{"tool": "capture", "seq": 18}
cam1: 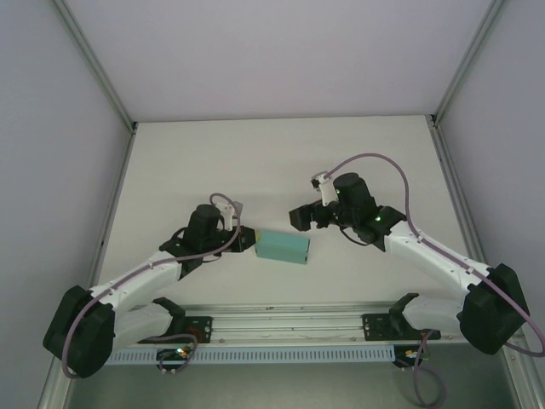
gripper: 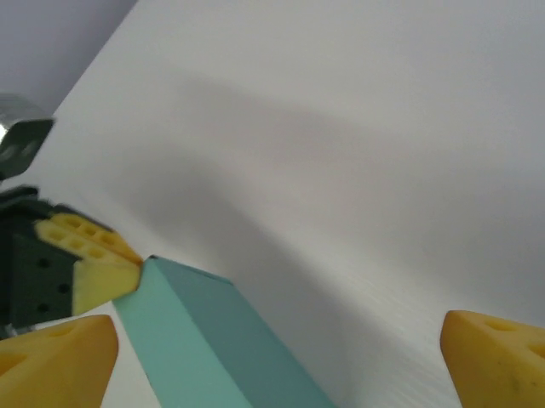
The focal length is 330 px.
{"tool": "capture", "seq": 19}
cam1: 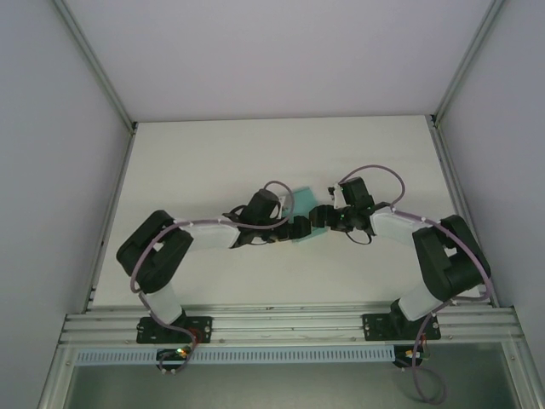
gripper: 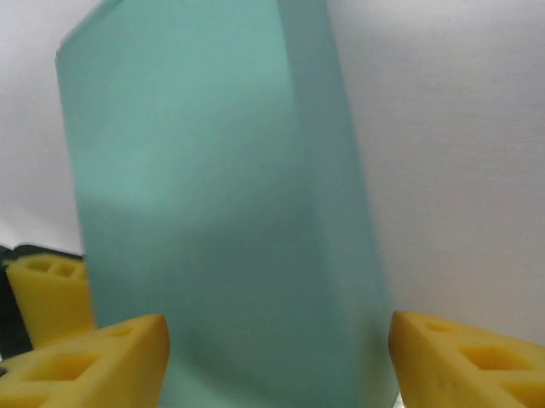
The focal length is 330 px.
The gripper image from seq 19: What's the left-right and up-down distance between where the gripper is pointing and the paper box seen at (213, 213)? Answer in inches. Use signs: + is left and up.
(+0.7, +1.1)
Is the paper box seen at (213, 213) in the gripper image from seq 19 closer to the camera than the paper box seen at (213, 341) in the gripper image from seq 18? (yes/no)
Yes
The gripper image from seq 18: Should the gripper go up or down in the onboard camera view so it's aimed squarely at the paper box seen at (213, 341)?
down
